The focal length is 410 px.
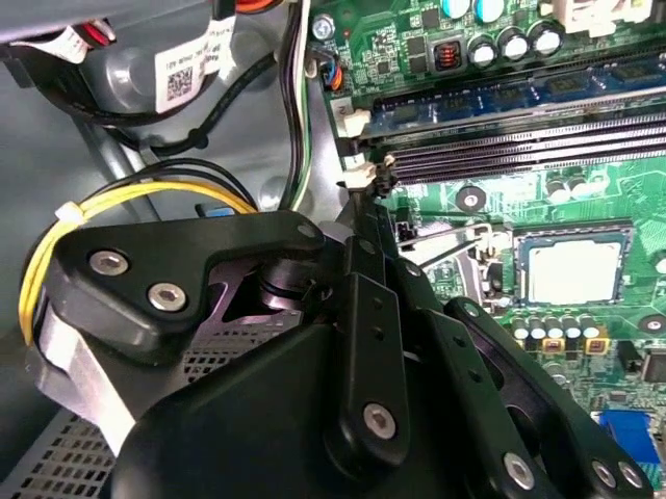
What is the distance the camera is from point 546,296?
0.179 m

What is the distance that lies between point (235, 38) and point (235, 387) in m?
0.139

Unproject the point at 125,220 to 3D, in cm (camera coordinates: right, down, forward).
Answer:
(-10.0, -1.3, 19.9)

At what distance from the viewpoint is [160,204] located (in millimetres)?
214

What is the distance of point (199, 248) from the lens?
0.087 meters

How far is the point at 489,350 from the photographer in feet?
0.365

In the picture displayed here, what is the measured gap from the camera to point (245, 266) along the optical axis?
99 millimetres

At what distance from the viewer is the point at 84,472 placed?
0.122 meters

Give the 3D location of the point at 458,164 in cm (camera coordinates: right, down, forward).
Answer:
(4.7, -3.1, 15.4)

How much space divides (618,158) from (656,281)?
0.064 metres

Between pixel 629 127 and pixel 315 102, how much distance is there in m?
0.109

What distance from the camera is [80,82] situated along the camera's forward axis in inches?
6.97

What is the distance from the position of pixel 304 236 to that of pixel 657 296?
0.532 ft

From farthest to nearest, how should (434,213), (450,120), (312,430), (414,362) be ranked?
1. (434,213)
2. (450,120)
3. (414,362)
4. (312,430)

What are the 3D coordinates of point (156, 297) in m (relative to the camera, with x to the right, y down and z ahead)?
(-0.030, 0.009, 0.070)

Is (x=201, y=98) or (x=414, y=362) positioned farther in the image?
(x=201, y=98)

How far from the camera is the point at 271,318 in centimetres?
10.8

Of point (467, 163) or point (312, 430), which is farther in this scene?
point (467, 163)

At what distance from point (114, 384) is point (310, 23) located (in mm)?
125

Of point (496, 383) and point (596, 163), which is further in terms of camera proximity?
point (596, 163)

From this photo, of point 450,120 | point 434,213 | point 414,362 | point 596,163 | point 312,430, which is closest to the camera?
point 312,430

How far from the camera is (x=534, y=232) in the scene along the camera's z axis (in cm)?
16.7

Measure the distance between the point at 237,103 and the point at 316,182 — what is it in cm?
4.7
